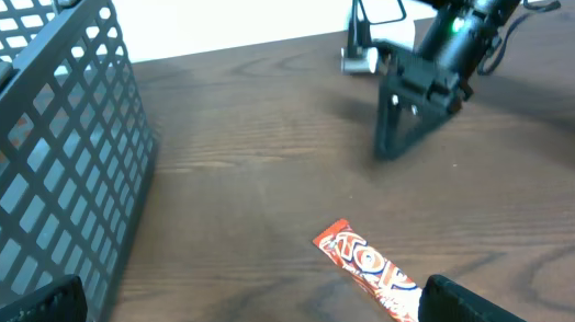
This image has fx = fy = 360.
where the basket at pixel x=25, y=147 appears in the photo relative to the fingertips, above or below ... above
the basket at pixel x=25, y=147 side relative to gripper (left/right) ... left
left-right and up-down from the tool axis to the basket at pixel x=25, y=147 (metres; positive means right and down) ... -0.15, 0.02
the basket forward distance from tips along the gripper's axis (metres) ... 0.15
